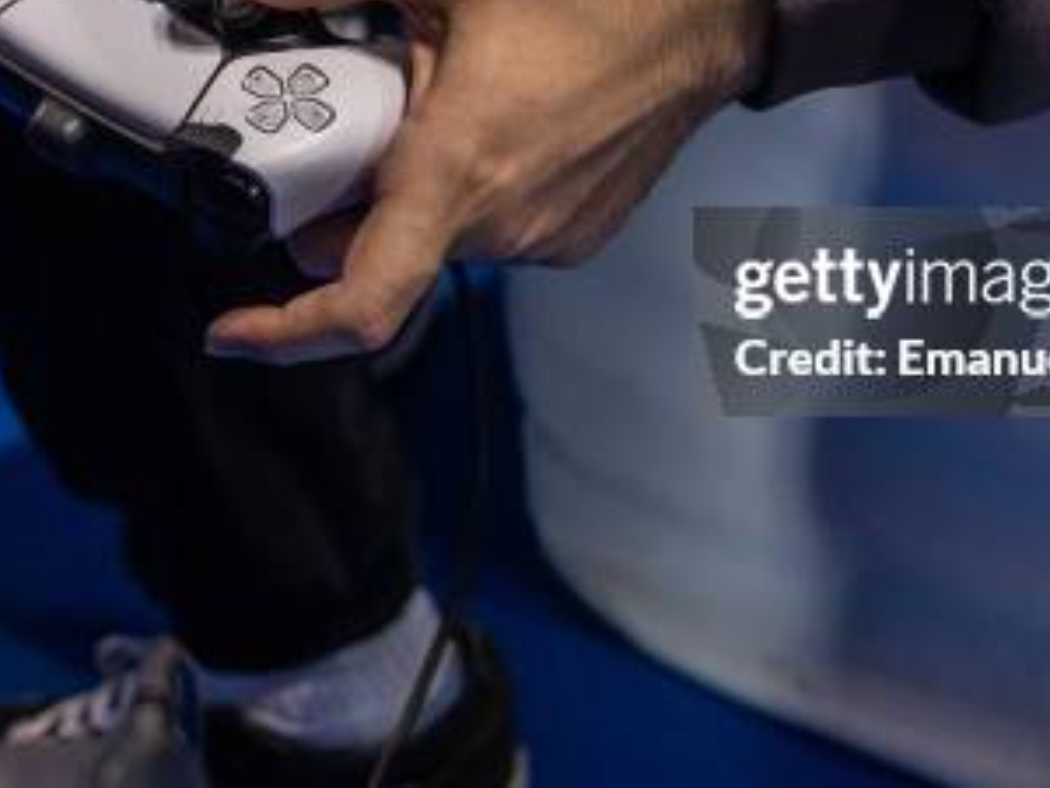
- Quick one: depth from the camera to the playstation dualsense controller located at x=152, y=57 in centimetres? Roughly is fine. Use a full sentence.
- The playstation dualsense controller located at x=152, y=57 has a depth from the camera of 130 cm.
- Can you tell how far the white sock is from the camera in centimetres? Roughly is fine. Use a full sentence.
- The photo places the white sock at a depth of 164 cm.
